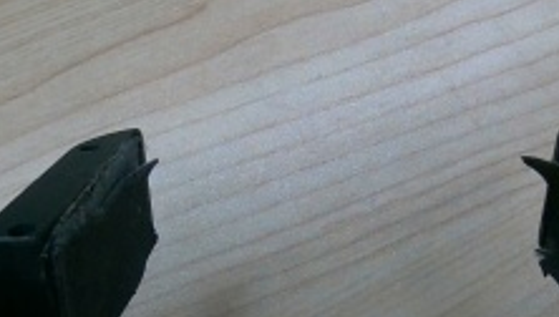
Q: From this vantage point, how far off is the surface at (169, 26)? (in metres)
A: 0.153 m.
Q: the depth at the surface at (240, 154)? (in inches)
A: 5.2 in.
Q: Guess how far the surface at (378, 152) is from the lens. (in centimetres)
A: 13.1 cm.
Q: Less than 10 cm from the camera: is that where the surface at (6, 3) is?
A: No.
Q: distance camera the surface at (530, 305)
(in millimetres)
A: 112 mm.
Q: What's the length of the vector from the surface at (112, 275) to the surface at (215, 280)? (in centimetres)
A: 3.8 cm.
